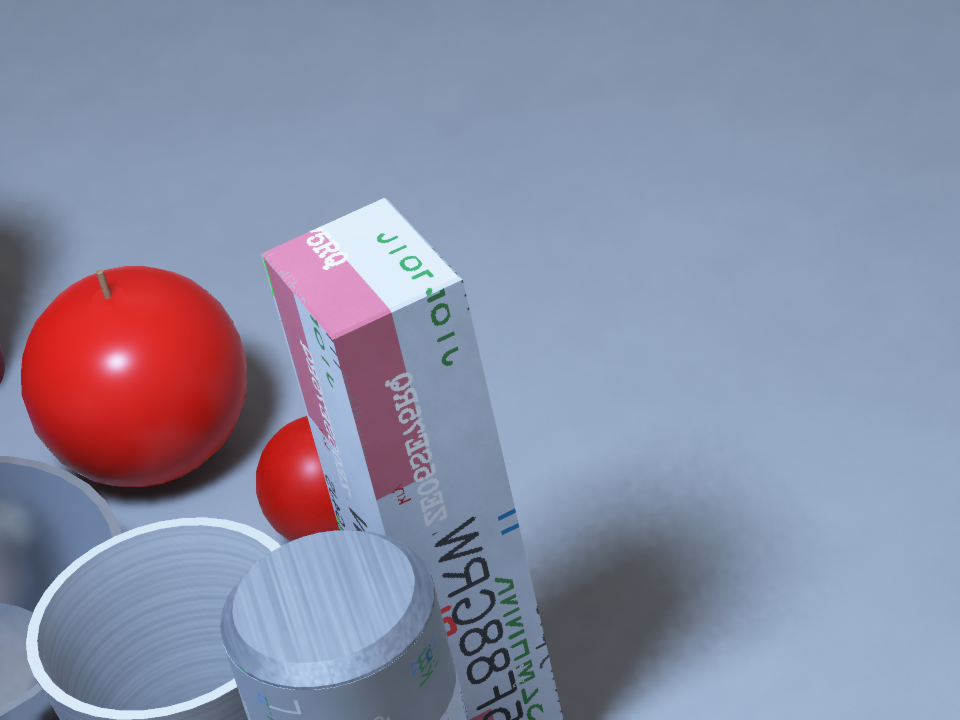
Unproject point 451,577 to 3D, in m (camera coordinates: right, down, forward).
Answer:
(-0.008, 0.058, 0.748)

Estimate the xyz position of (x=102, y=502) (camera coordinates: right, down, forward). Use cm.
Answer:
(-11.6, 4.4, 86.4)

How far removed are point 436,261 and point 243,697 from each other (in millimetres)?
118

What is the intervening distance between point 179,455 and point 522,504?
11.1cm

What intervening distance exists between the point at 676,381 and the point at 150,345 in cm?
17.3

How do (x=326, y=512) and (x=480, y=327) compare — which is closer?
(x=326, y=512)

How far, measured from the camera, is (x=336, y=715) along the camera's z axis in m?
0.669

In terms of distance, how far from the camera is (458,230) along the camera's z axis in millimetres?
1010

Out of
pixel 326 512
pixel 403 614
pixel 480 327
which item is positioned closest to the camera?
pixel 403 614

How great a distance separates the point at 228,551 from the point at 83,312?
0.525ft

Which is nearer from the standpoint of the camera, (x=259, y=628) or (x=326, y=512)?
(x=259, y=628)

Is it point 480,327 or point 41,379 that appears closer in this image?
point 41,379

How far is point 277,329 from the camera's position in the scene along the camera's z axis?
0.985 metres

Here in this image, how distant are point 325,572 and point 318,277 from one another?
0.247 feet

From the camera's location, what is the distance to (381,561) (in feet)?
2.251

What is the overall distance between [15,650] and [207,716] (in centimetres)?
17.6

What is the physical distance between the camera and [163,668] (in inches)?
31.02

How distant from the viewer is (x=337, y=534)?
2.285 ft

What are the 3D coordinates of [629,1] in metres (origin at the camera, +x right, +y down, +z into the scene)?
(0.059, -0.141, 1.106)

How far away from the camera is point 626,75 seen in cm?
106.7

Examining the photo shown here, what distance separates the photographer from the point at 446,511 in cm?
73.5

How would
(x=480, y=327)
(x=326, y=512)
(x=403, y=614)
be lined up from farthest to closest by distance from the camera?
1. (x=480, y=327)
2. (x=326, y=512)
3. (x=403, y=614)

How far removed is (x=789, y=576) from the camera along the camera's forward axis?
848 mm
